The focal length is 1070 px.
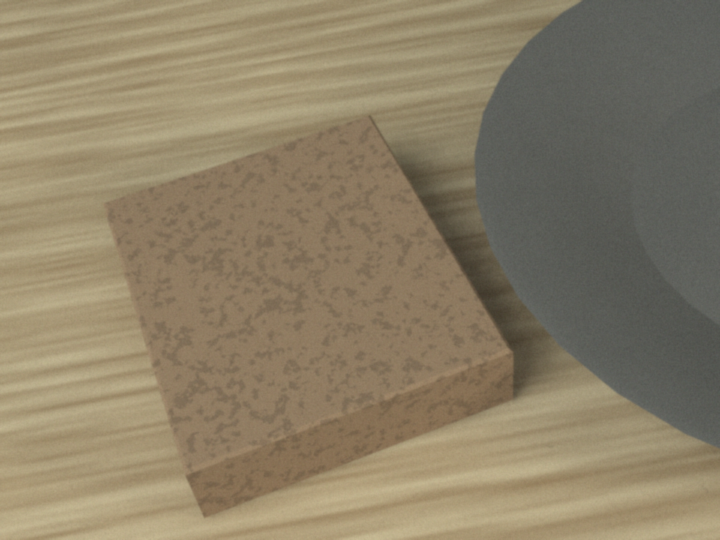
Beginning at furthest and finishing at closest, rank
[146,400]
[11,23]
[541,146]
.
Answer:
[11,23] → [541,146] → [146,400]

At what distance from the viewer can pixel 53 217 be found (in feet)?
1.01

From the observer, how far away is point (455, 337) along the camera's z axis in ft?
0.79

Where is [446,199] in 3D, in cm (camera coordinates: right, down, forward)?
(2.4, -1.9, 29.6)

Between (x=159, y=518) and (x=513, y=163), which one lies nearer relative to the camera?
(x=159, y=518)

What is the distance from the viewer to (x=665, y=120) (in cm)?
30.2

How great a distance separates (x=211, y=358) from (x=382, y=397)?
41 millimetres

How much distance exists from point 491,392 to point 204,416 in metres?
0.07

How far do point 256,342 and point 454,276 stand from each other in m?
0.05

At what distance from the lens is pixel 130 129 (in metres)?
0.33

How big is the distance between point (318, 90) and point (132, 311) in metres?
0.10

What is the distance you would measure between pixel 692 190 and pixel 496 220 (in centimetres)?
5.9

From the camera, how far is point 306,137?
289mm

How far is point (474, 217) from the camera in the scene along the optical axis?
29.1cm

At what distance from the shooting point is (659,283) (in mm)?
263

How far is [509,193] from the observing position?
0.27 m

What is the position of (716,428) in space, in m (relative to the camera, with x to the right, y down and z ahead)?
(0.073, 0.032, 0.218)

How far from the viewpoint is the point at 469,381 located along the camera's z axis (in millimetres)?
238

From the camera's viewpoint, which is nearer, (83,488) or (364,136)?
(83,488)

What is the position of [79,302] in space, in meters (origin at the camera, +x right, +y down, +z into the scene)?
(-0.075, 0.009, 0.286)

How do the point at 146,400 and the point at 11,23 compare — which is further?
the point at 11,23

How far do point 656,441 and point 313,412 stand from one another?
78mm

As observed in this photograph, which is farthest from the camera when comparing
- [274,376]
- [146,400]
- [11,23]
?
[11,23]
